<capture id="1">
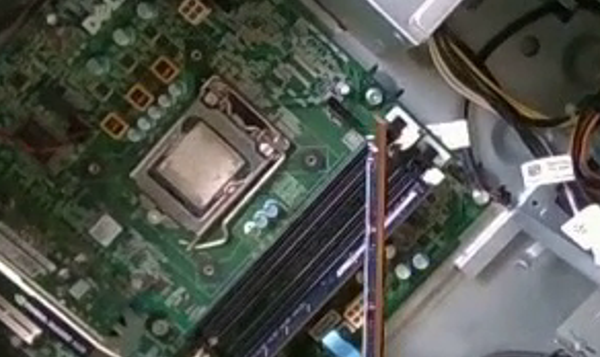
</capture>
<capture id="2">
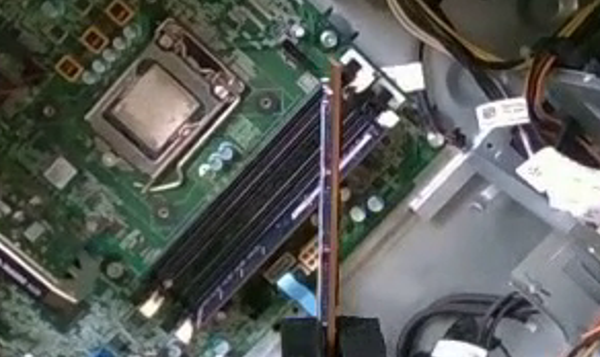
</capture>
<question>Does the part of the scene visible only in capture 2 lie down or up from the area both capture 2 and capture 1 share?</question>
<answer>Down</answer>
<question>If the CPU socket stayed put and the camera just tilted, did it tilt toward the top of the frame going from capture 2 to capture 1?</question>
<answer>Yes</answer>
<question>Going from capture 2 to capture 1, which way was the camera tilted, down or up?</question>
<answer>Up</answer>
